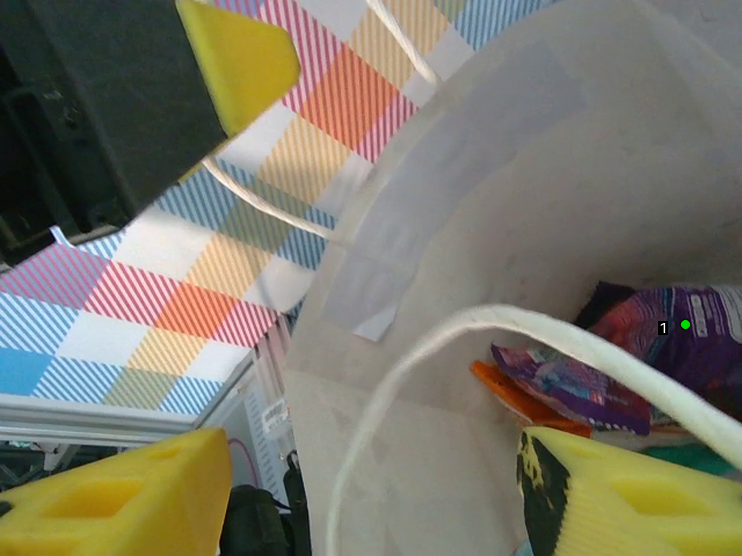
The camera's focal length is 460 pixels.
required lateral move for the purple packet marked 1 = right
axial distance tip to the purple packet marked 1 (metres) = 0.10
